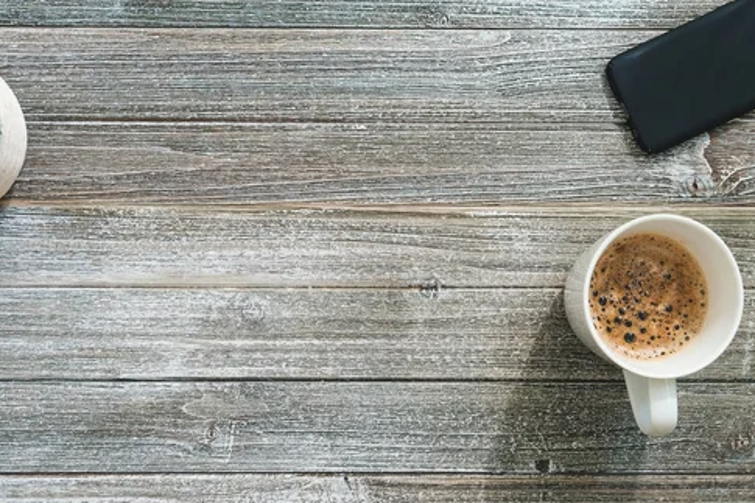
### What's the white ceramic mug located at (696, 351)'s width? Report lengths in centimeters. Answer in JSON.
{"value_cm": 9.6}

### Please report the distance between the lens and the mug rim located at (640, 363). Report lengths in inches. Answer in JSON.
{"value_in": 28.9}

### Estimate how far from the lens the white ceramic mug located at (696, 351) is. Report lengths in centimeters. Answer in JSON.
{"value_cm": 73.2}

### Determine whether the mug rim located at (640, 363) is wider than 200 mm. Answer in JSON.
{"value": false}

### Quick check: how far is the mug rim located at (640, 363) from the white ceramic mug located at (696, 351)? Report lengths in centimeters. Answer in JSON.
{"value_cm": 3.2}

